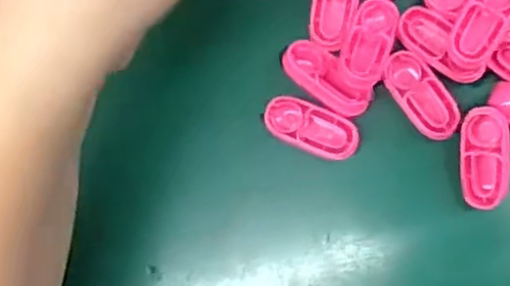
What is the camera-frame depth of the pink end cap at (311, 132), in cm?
24.4
